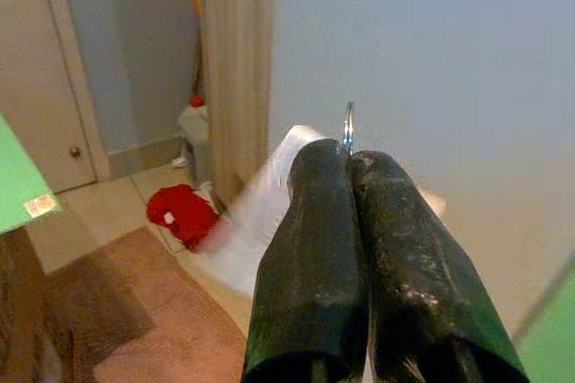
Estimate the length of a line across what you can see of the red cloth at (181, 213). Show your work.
Actual size: about 11.4 cm
Edges: (169, 229), (195, 195)
Apparent size = sqrt((195 - 169)^2 + (229 - 195)^2) = 43 px
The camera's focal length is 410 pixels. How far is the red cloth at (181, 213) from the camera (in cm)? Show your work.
Distance = focal length * actual size / apparent size = 410 * 11.4 / 43 = 108.7 cm
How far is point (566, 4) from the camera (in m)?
0.19
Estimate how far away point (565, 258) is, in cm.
21.1
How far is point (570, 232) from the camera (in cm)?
20.6
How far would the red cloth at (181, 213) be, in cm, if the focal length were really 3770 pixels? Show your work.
Distance = focal length * actual size / apparent size = 3770 * 11.4 / 43 = 999.5 cm
